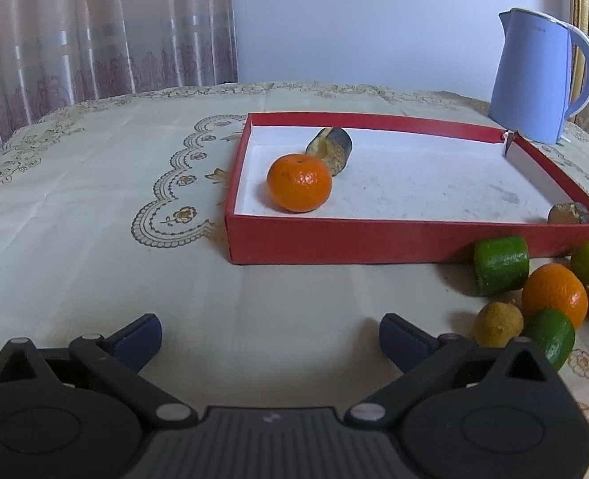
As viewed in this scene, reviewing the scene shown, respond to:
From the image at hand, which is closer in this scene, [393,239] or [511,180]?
[393,239]

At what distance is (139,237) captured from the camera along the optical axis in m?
0.21

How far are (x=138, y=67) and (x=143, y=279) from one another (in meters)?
0.89

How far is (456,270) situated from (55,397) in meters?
0.20

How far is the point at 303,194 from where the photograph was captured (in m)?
0.21

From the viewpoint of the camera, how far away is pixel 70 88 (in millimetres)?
634

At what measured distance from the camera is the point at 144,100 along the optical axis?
1.634ft

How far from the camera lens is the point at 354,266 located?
0.19 m

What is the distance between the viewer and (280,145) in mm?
323

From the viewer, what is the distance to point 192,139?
350 millimetres

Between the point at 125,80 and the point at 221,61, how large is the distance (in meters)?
0.50

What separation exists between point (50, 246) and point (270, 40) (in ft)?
3.84

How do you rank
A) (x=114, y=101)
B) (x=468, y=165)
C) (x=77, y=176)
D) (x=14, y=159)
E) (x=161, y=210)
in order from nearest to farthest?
(x=161, y=210) < (x=77, y=176) < (x=468, y=165) < (x=14, y=159) < (x=114, y=101)

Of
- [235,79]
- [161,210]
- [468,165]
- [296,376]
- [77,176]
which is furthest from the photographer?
[235,79]

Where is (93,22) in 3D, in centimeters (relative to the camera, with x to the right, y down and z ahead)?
(-54.3, -60.0, 64.3)

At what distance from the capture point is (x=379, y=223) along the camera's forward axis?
0.555 ft

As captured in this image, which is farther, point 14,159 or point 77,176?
point 14,159

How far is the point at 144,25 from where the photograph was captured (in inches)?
29.84

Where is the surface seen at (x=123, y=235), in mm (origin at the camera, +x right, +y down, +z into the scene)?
(-118, -3, 208)

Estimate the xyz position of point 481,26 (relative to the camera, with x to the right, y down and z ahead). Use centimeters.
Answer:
(63.1, -69.0, 79.4)

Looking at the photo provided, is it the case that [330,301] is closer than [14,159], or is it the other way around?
[330,301]

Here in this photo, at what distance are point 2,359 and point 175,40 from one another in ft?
3.88

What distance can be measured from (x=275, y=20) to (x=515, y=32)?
909 mm
